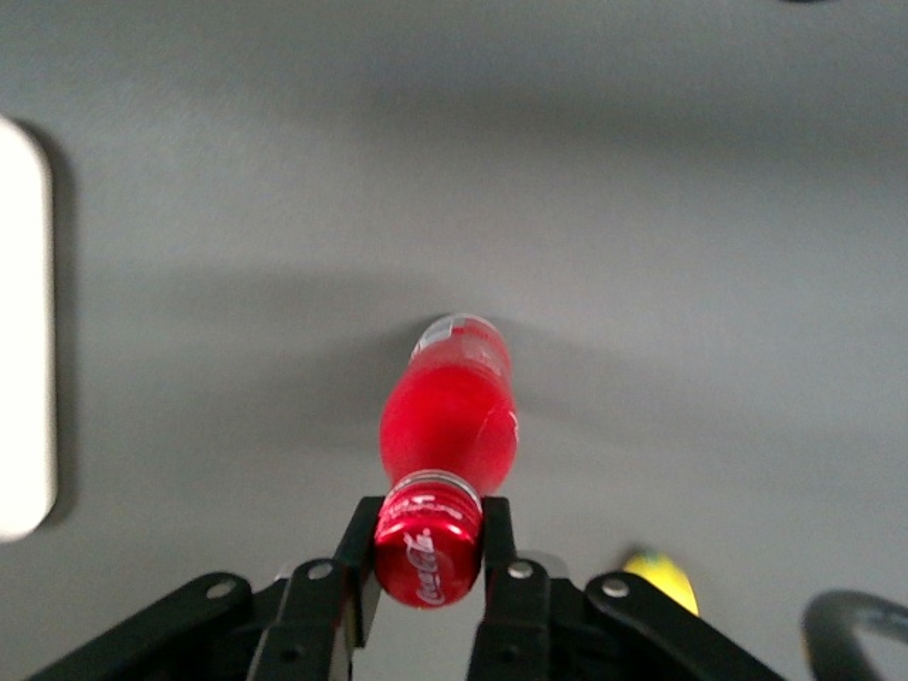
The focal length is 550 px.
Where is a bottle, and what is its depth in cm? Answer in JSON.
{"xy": [449, 417], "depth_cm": 16.7}
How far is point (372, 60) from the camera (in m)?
0.29
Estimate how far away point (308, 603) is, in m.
0.10
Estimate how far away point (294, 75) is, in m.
0.29
